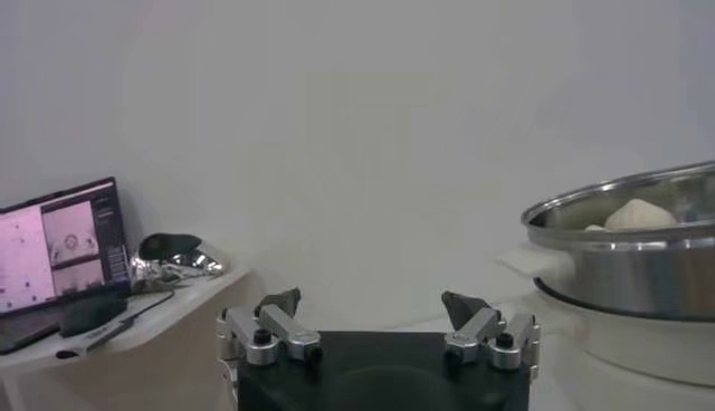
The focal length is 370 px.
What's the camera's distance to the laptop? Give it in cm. Roughly 78.1 cm.
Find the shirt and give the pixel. Not visible.
